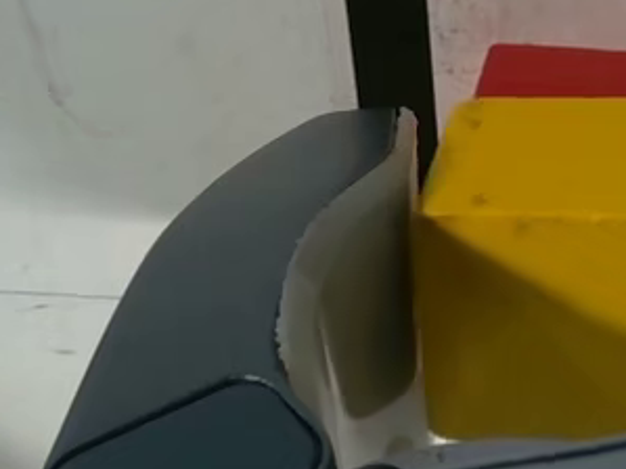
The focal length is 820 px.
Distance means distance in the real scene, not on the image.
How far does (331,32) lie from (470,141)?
71mm

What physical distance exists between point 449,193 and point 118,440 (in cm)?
5.5

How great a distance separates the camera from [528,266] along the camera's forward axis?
4.11 inches

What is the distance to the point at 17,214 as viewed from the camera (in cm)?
23.5

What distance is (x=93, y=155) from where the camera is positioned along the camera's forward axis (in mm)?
217

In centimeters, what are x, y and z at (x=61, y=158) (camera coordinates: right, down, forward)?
(-6.5, -2.0, 22.0)

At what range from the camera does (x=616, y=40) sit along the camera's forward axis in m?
0.16

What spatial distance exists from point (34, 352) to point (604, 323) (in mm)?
201

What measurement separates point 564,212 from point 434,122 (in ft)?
0.29

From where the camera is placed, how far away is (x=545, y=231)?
0.334 feet

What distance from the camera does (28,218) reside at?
0.769 feet

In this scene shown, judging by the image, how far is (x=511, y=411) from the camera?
116 millimetres

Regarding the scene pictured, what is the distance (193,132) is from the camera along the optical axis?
20.5cm

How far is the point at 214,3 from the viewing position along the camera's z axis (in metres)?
0.18

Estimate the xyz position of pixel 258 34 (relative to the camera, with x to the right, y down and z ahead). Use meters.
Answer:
(-0.012, -0.045, 0.186)

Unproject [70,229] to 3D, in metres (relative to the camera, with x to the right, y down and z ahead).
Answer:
(-0.066, -0.002, 0.232)
